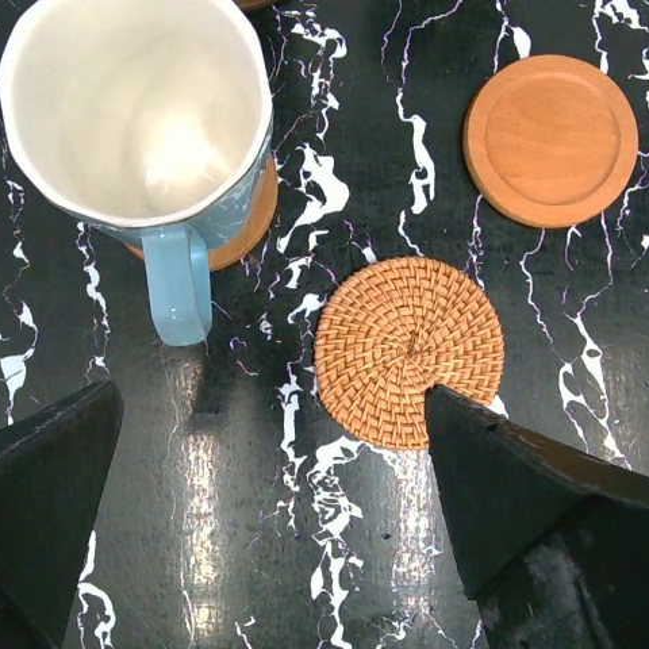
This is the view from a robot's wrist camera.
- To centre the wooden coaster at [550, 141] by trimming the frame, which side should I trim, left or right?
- left
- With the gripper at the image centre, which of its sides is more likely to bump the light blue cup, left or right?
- left
